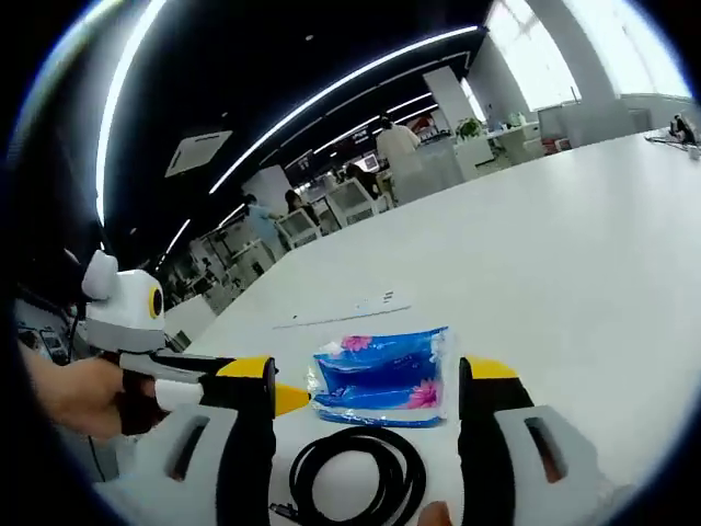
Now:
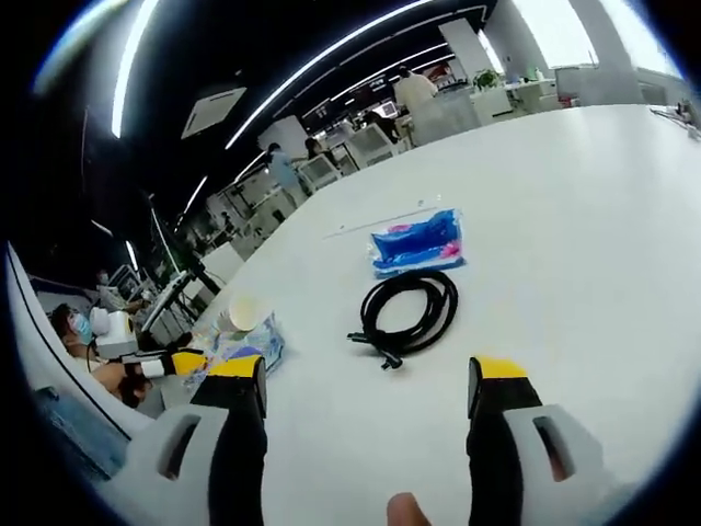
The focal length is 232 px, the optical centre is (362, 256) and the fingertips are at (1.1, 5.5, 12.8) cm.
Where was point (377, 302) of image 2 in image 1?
[312, 465]
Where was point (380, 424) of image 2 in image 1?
out of view
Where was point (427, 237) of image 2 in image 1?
[391, 373]
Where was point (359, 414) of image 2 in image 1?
out of view
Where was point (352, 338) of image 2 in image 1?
[275, 509]
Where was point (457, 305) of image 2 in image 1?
[423, 492]
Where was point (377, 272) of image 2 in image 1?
[320, 411]
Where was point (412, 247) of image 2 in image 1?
[370, 381]
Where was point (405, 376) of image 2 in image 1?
out of view
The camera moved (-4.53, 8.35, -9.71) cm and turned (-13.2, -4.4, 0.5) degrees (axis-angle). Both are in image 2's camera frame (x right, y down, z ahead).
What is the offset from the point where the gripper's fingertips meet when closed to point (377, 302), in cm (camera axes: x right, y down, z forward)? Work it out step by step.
In image 1: (312, 465)
Lens distortion: too large to triangulate
Estimated depth ≈ 26.5 cm
Right of the camera = (x − centre x) × depth ÷ focal length = (377 − 362) × 26.5 ÷ 232 = 1.7 cm
Down from the camera = (y − centre y) × depth ÷ focal length = (302 − 256) × 26.5 ÷ 232 = 5.3 cm
From the fingertips = (right, down, depth) − fingertips = (1.7, 5.3, 26.5) − (1.1, 5.5, 12.8) = (0.6, -0.2, 13.7) cm
Between the fingers? no
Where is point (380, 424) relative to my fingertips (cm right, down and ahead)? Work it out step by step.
In image 1: out of view, so can't triangulate
Estimated depth ≈ 15.2 cm
Right of the camera ≈ 1.5 cm
Down from the camera ≈ 13.7 cm
From the fingertips = (right, down, depth) − fingertips = (1.5, 13.7, 15.2) − (1.1, 5.5, 12.8) = (0.4, 8.2, 2.4) cm
Between the fingers? no
